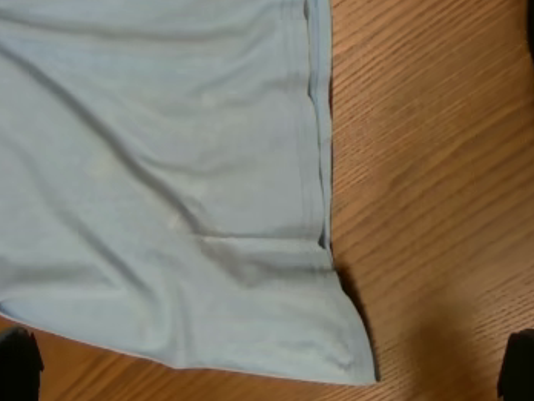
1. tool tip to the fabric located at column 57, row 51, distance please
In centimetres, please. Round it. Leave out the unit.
38
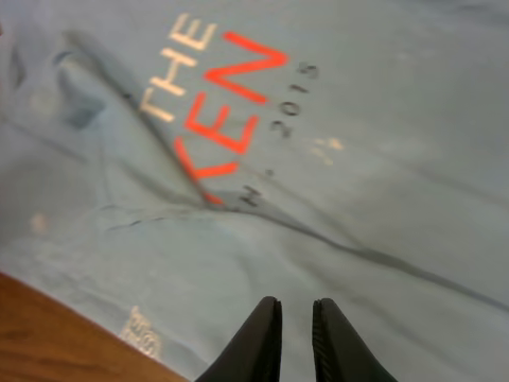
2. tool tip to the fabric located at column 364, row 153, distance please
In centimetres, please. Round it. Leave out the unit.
17
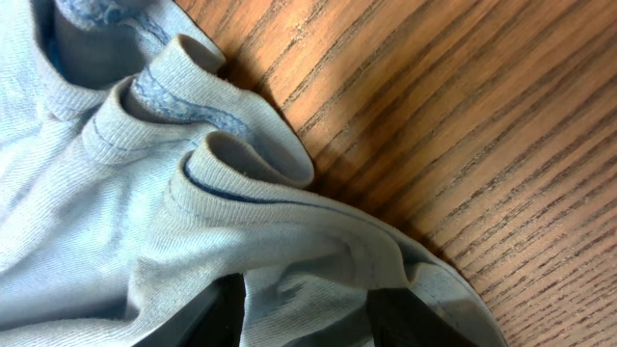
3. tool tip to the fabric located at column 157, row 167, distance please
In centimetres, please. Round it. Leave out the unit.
6
